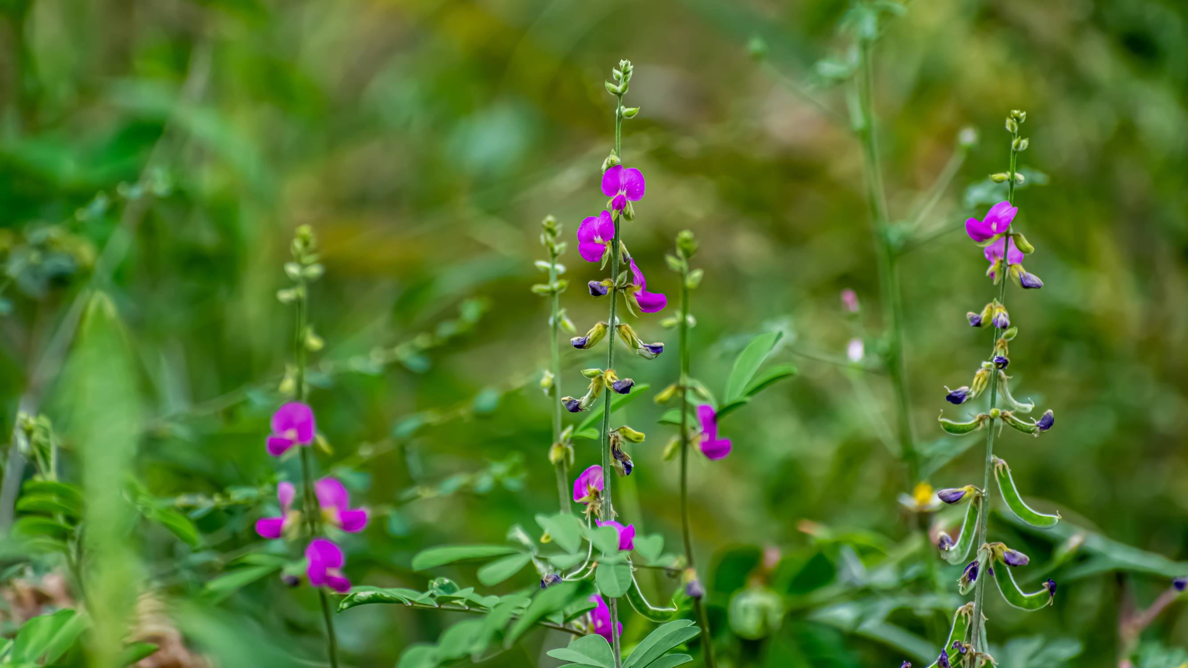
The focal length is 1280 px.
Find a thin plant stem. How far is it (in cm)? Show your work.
Location: (991, 433)
Opposite edges: (977, 650), (1016, 126)
Size in pixels = sqrt((1016 - 977)**2 + (650 - 126)**2) = 525 px
Actual size ~ 11.7 cm
Distance from the camera = focal length * actual size / size in pixels = 1280 * 11.7 / 525 = 28.5 cm
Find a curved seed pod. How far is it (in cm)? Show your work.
Location: (1018, 499)
Opposite edges: (994, 458), (1046, 528)
Size in pixels = sqrt((1046 - 994)**2 + (528 - 458)**2) = 87 px
Actual size ~ 1.9 cm
Distance from the camera = focal length * actual size / size in pixels = 1280 * 1.9 / 87 = 28.0 cm
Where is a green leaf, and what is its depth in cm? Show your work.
Location: (456, 555)
Opposite edges: (412, 560), (518, 551)
Size in pixels = sqrt((518 - 412)**2 + (560 - 551)**2) = 106 px
Actual size ~ 2.4 cm
Distance from the camera = focal length * actual size / size in pixels = 1280 * 2.4 / 106 = 29.0 cm
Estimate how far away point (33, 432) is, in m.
0.334
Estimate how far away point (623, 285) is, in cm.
28.0
